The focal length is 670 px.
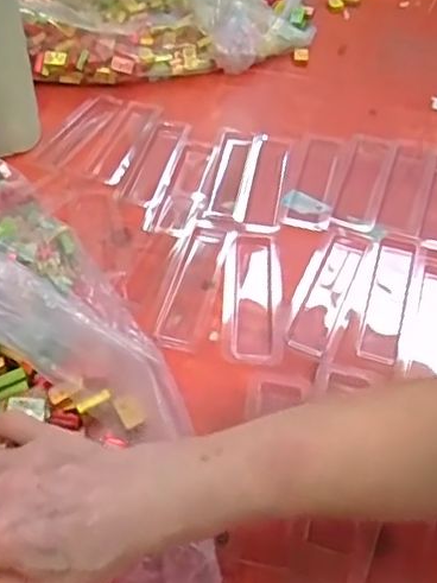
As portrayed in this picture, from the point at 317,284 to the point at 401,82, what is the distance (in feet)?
1.03

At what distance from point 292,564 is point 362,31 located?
25.55 inches

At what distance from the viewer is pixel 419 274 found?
0.58 m

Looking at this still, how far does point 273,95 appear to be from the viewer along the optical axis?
2.452 ft

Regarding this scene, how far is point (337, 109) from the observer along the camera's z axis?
72.6 centimetres

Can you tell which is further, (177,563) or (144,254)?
(144,254)

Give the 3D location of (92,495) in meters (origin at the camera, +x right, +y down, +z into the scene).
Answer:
(-0.069, 0.109, 0.380)

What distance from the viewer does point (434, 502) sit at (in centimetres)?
38.6

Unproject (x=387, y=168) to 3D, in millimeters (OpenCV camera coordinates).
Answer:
(169, -125, 674)

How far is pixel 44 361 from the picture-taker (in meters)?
0.47

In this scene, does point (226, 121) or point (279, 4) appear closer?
point (226, 121)

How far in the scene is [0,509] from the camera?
378 millimetres

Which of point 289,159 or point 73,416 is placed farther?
point 289,159

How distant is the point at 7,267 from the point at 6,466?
14.7 centimetres

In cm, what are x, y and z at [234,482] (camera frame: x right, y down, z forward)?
(0.8, 10.1, 38.2)

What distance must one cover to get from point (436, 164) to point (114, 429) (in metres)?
0.41

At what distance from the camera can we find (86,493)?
1.249 feet

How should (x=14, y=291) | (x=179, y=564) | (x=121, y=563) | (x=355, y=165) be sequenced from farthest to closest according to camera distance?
(x=355, y=165)
(x=14, y=291)
(x=179, y=564)
(x=121, y=563)

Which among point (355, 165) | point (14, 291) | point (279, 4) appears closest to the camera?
point (14, 291)

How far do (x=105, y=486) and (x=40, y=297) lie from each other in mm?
153

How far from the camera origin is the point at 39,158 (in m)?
0.69

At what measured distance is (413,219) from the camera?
0.65 metres

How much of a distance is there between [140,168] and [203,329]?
200mm
